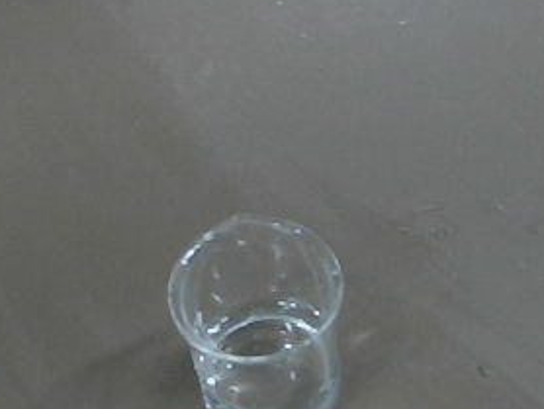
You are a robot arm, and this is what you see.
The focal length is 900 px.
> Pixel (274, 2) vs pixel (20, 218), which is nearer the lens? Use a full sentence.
Between pixel (274, 2) and pixel (20, 218), the one that comes first in depth is pixel (20, 218).
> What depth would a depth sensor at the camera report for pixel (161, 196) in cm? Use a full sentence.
Pixel (161, 196) sits 36.0 centimetres from the camera.
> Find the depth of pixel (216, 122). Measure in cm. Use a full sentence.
The camera sees pixel (216, 122) at a depth of 38.4 centimetres.
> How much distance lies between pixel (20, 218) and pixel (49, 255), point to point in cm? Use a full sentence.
The distance of pixel (20, 218) from pixel (49, 255) is about 2.4 centimetres.
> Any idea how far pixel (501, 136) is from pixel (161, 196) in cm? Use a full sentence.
The direct distance between pixel (501, 136) and pixel (161, 196) works out to 14.0 centimetres.
